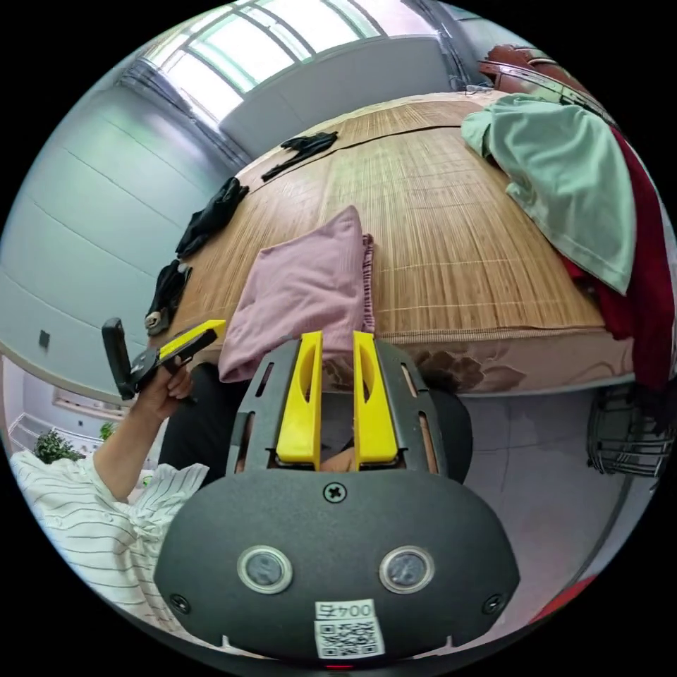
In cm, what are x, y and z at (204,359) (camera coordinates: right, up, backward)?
(-44.9, -5.2, -56.1)

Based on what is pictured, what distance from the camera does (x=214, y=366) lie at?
0.555 m

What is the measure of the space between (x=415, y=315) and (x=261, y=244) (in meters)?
0.557

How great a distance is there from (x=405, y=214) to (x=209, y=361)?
2.248 feet

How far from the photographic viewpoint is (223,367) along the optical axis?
0.357 m

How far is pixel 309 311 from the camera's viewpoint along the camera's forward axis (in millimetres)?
297

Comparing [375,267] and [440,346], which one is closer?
[440,346]

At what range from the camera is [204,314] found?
0.616 m

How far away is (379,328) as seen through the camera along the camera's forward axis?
1.005ft

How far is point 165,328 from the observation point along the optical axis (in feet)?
2.749

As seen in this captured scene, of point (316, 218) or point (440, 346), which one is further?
point (316, 218)

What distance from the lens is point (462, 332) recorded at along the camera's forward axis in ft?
0.817

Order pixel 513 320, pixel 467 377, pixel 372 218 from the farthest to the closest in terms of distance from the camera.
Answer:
1. pixel 372 218
2. pixel 467 377
3. pixel 513 320

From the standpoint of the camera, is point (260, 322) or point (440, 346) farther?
point (260, 322)

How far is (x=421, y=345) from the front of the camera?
0.275 m

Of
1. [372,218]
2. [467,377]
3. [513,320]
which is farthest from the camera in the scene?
[372,218]

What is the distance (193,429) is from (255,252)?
0.580m

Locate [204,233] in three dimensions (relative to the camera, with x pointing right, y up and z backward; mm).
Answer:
(-818, 668, -920)

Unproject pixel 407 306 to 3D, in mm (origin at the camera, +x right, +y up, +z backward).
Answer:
(107, 58, -295)

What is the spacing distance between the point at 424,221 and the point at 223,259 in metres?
0.756

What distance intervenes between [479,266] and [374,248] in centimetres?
20.2

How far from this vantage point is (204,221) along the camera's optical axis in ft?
2.765

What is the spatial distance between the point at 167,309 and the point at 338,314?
104.9cm
